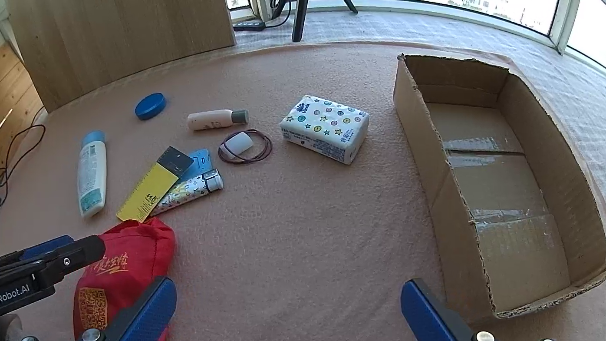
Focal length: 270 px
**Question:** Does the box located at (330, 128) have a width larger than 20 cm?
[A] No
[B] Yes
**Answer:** [A] No

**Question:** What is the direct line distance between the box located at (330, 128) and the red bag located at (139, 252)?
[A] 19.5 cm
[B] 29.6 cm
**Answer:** [A] 19.5 cm

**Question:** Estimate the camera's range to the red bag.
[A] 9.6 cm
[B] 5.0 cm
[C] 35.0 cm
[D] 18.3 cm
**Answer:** [D] 18.3 cm

